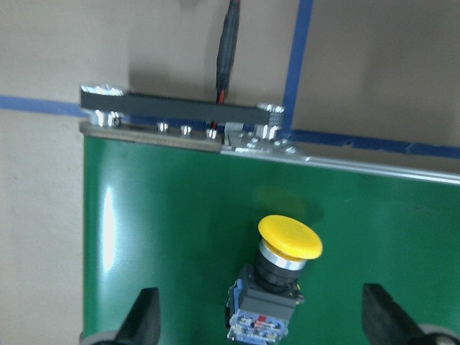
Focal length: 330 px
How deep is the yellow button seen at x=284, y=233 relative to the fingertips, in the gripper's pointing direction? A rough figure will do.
The yellow button seen at x=284, y=233 is 4 centimetres ahead.

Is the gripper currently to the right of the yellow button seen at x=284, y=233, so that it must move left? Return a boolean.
false

